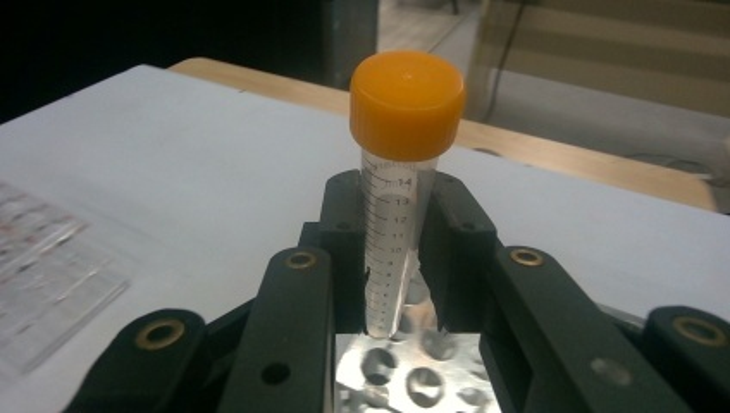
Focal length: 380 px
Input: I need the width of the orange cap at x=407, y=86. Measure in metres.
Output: About 0.018 m across.
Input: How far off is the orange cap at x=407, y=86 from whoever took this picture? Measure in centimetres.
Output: Depth: 5.8 cm.
